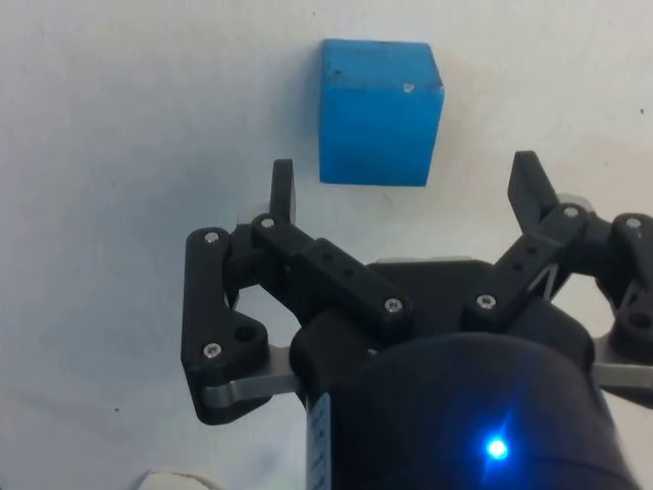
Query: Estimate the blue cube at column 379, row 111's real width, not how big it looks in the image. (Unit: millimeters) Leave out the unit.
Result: 52
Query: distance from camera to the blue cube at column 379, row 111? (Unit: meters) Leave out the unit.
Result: 0.264
